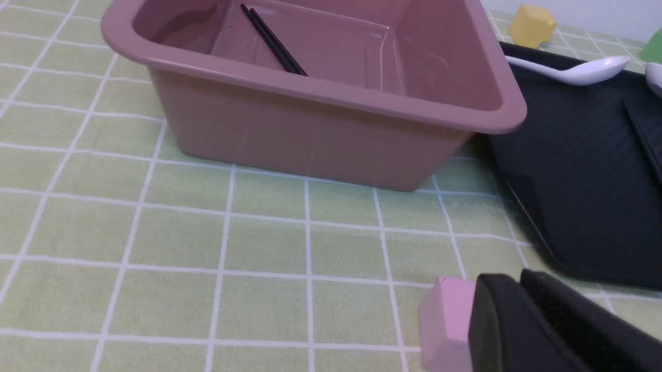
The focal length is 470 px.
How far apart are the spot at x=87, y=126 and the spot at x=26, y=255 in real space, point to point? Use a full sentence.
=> The vector from the spot at x=87, y=126 to the spot at x=26, y=255 has a length of 4.0 inches.
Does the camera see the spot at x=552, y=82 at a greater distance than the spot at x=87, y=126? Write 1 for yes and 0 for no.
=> 1
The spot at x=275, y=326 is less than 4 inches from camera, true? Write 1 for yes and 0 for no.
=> 0
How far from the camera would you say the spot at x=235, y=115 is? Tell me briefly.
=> The spot at x=235, y=115 is at a depth of 10.1 inches.
